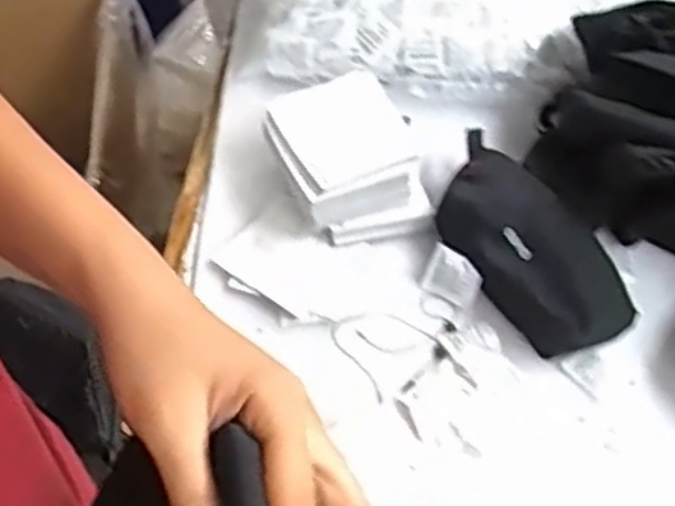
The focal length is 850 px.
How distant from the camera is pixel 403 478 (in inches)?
23.72

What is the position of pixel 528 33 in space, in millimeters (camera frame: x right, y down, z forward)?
(187, -214, 828)

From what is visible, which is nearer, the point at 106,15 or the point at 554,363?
the point at 554,363

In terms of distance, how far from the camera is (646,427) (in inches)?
26.32

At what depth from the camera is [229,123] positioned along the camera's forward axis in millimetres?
795

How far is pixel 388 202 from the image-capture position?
28.24 inches

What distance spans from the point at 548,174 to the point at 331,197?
0.620 feet

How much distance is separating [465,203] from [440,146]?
9.4cm

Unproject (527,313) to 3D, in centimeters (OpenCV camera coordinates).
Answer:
(14.8, 4.6, 67.7)

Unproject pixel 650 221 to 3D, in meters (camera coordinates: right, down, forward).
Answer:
(0.263, -0.027, 0.733)

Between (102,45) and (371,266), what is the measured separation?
63.9 cm

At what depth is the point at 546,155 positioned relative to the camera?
2.334 feet

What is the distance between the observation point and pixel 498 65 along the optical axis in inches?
32.78

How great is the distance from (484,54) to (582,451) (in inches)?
15.09

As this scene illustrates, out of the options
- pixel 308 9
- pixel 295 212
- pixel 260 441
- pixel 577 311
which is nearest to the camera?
pixel 260 441

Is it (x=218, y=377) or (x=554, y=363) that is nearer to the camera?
(x=218, y=377)

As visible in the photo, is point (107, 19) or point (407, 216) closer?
point (407, 216)

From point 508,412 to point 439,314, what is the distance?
0.314ft

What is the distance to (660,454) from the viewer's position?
2.154ft

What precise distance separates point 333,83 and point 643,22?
283 mm

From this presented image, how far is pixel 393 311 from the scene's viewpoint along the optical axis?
27.39 inches

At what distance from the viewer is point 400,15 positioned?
791mm

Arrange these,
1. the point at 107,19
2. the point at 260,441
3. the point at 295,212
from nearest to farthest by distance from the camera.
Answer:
the point at 260,441 → the point at 295,212 → the point at 107,19
